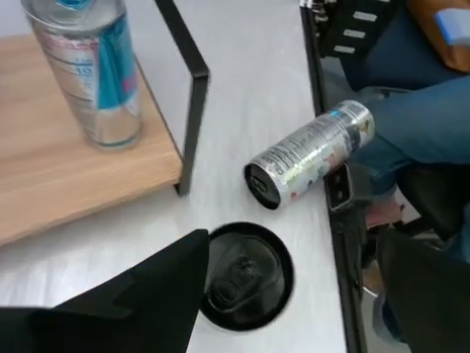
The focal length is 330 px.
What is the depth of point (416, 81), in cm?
95.8
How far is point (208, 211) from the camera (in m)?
0.333
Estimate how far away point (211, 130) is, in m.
0.369
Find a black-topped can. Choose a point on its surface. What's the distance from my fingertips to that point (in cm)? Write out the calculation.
Where the fingertips would meet: at (290, 242), depth ~ 11.0 cm
Black-topped can: at (242, 275), depth ~ 16.0 cm
Ahead = object depth - fingertip depth = 16.0 - 11.0 = 5.0 cm
Right of the fingertips ~ -1.9 cm
Down from the fingertips ~ 2.5 cm
Total distance = sqrt(ahead**2 + right**2 + down**2) = sqrt(5.0**2 + (-1.9)**2 + 2.5**2) = 5.9 cm
